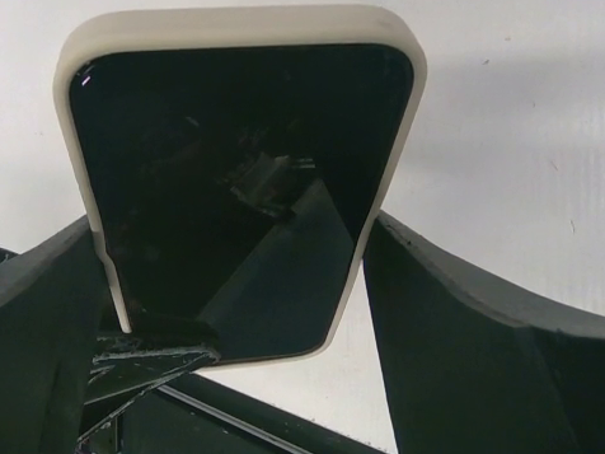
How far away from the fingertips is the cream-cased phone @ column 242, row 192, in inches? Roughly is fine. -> 1
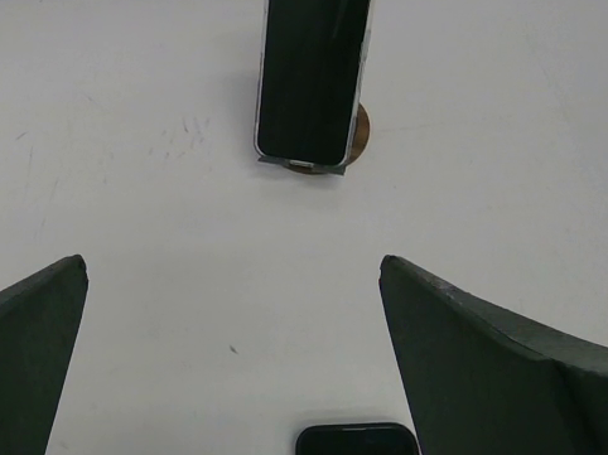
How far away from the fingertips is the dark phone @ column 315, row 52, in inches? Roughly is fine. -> 10
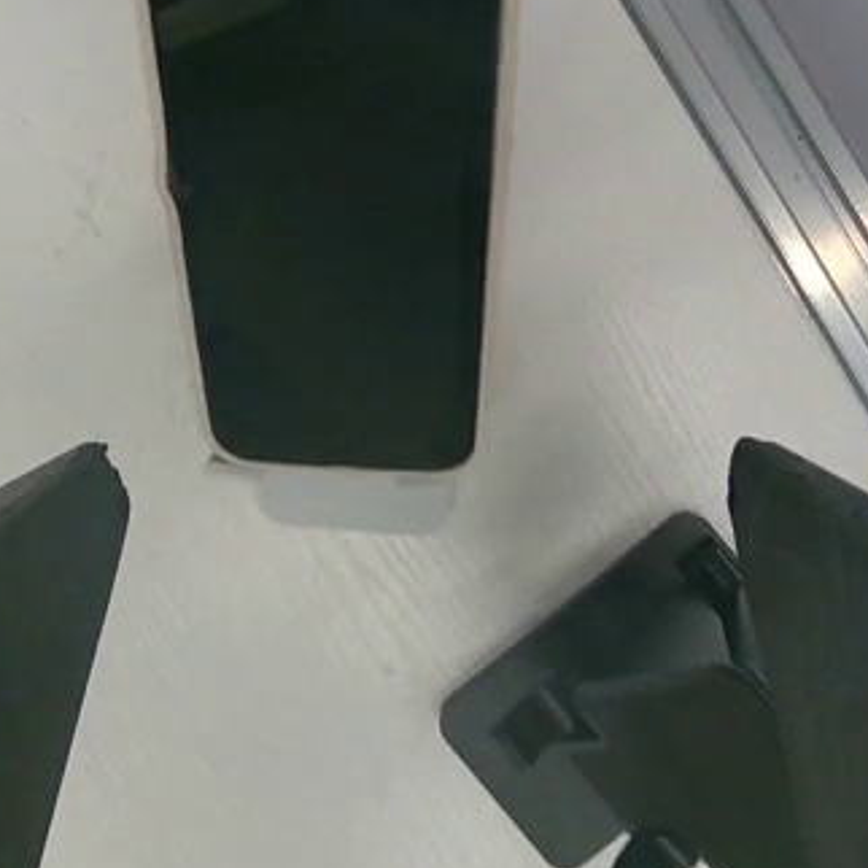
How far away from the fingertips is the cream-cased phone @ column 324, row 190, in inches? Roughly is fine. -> 4
